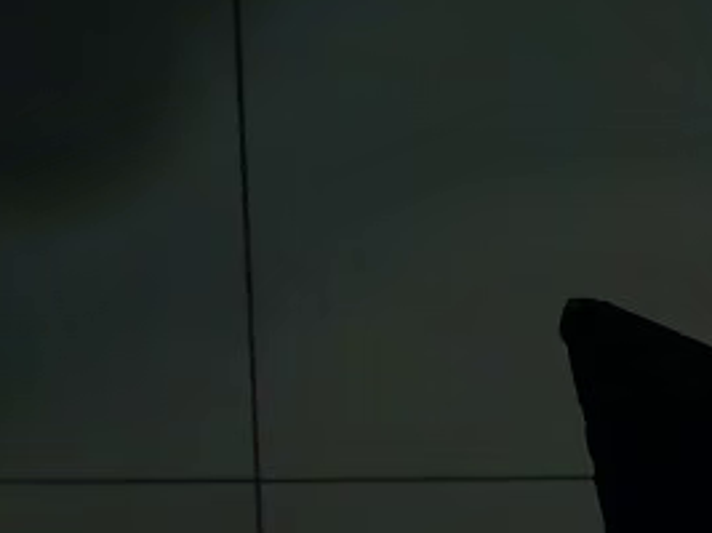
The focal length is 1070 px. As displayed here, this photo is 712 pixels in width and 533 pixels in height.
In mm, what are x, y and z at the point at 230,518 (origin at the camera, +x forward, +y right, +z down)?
(757, -89, 177)

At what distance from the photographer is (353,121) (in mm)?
602

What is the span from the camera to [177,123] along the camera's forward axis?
1.936ft

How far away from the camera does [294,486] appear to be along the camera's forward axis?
744mm

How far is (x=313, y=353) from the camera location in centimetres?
68.5

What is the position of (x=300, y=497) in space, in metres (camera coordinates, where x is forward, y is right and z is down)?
(0.750, -0.040, 0.159)

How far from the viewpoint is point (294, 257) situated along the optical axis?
645 millimetres

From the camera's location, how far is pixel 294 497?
75.0cm

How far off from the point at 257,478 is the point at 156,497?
0.07 m

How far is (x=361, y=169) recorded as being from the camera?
0.62 meters

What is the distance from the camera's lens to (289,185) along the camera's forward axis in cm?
61.8

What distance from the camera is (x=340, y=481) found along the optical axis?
29.37 inches

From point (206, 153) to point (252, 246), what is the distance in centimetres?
6.7

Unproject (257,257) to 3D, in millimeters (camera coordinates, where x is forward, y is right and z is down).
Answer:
(642, -59, -6)
